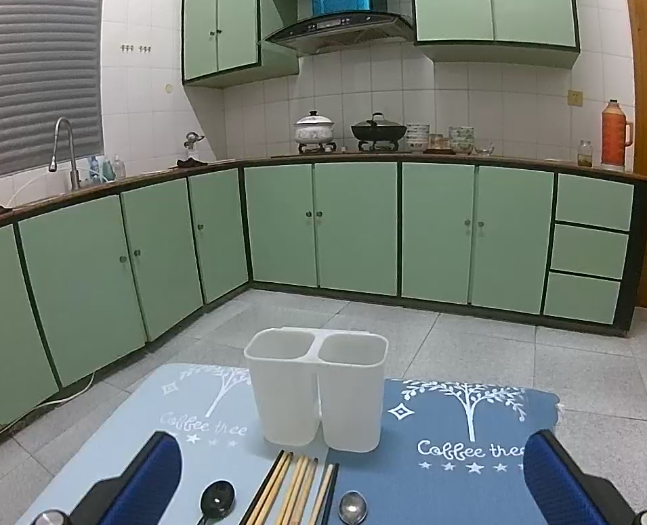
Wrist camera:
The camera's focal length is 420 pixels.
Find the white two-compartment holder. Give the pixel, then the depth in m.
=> (318, 390), 0.43 m
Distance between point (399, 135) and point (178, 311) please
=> 1.47 m
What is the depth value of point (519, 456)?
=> 0.40 m
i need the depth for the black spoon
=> 0.36 m
